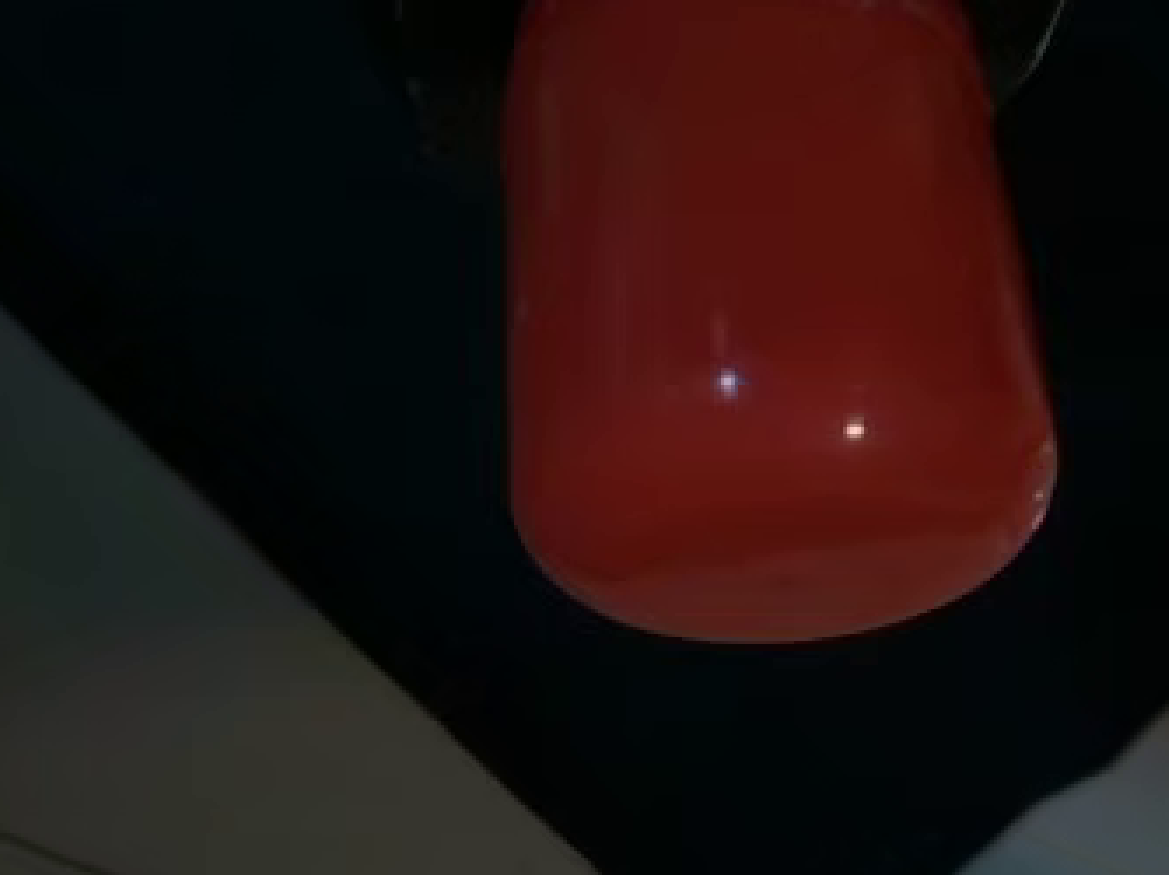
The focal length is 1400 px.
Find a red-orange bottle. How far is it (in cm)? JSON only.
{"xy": [764, 330], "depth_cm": 6.2}
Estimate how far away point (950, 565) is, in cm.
6.8
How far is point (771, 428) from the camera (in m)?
0.06
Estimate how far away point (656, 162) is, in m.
0.07
